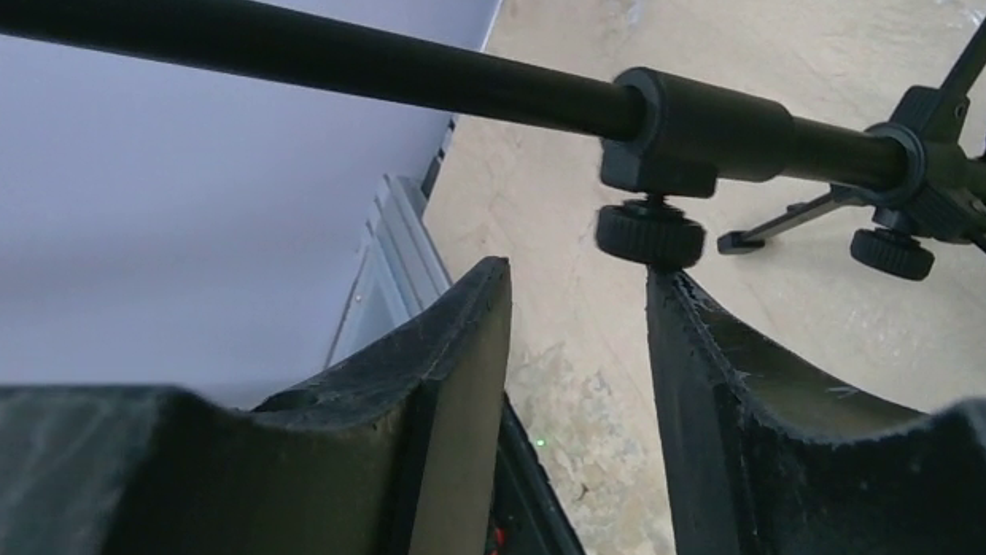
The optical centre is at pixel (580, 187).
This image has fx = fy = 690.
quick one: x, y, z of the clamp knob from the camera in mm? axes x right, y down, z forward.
[13, 8, 132]

